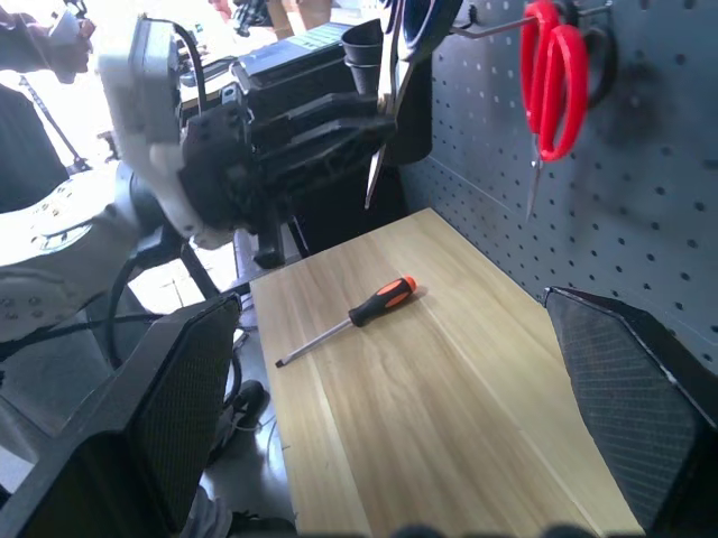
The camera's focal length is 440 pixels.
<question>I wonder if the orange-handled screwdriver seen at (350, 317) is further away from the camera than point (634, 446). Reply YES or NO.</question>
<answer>YES</answer>
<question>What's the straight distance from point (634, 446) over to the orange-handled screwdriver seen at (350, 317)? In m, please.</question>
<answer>0.428</answer>
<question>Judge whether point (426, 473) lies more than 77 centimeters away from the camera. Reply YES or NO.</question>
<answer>NO</answer>
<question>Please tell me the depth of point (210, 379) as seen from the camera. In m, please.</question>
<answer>0.085</answer>
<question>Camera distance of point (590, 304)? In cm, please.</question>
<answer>8.7</answer>
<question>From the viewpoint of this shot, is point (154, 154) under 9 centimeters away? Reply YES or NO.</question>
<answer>NO</answer>
